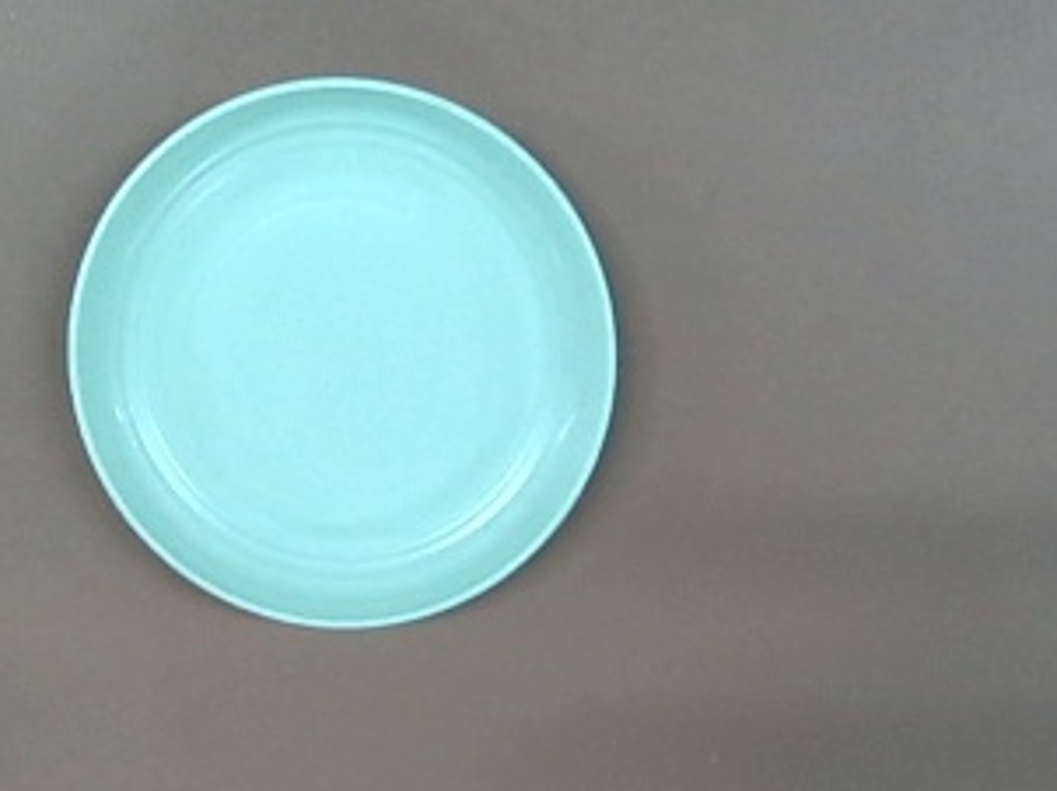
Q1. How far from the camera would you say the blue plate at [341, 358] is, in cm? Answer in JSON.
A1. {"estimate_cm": 51.1}

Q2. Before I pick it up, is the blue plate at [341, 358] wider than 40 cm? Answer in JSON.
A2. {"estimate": false}

